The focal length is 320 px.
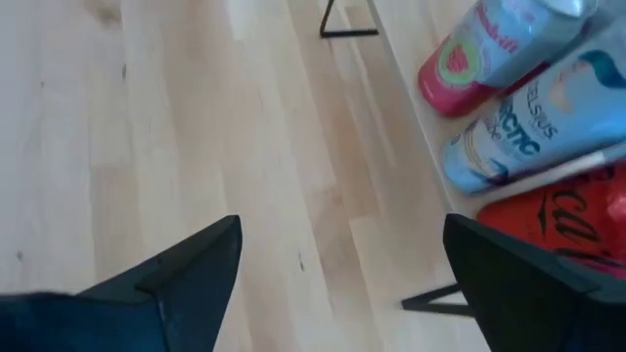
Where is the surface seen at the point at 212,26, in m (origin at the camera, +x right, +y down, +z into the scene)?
(-0.143, -0.213, 0.451)

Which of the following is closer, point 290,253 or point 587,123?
point 587,123

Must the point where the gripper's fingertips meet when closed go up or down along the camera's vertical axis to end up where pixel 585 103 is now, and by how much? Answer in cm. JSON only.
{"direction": "up", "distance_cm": 5.6}

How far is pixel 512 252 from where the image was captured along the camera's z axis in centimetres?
7.5

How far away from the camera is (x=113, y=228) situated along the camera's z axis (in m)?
0.341

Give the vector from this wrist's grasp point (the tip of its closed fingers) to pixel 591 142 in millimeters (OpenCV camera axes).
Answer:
(144, -37, 65)

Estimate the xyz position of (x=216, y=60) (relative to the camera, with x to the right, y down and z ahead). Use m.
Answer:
(-0.132, -0.160, 0.436)

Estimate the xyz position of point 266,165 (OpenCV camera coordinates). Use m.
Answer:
(-0.059, -0.014, 0.402)

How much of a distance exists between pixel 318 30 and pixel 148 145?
0.301 m

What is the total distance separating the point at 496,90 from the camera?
0.251 meters

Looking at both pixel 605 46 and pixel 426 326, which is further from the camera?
pixel 426 326

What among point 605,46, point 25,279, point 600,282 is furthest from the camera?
point 25,279

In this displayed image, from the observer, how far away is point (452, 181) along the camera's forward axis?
271mm

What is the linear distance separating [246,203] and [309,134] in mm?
126

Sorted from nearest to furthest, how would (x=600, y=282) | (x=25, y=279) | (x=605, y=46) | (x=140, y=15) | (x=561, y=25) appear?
(x=600, y=282), (x=605, y=46), (x=561, y=25), (x=25, y=279), (x=140, y=15)

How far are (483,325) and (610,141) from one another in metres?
0.153

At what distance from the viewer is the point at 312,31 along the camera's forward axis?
1.600 ft

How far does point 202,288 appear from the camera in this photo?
76 millimetres

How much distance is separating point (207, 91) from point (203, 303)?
38.6 centimetres

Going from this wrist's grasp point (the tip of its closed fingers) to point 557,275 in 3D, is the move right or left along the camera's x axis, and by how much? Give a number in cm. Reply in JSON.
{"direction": "right", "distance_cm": 4.0}

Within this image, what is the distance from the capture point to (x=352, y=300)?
1.219 ft

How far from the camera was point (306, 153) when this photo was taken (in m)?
0.419

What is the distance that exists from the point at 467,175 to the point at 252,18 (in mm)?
385

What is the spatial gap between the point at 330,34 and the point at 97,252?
0.425 metres

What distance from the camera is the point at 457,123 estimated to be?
0.979ft

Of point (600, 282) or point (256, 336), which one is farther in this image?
point (256, 336)

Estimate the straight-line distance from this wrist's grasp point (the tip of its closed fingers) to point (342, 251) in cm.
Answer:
28.9
